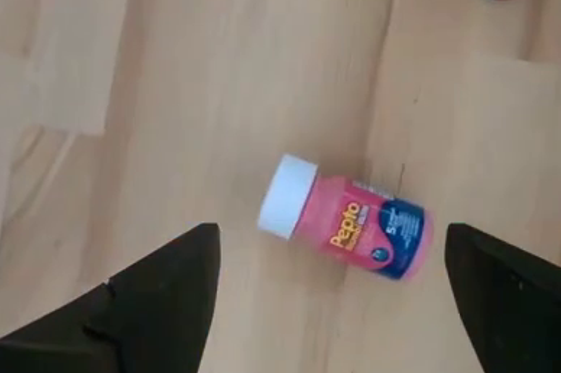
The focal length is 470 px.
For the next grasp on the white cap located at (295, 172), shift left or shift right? It's left for the white cap located at (295, 172).
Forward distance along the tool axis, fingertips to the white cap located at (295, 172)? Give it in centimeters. Looks like 10.2 centimeters.
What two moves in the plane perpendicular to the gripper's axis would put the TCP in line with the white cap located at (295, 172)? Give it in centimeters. The gripper should go 1.1 centimeters left and 2.4 centimeters down.
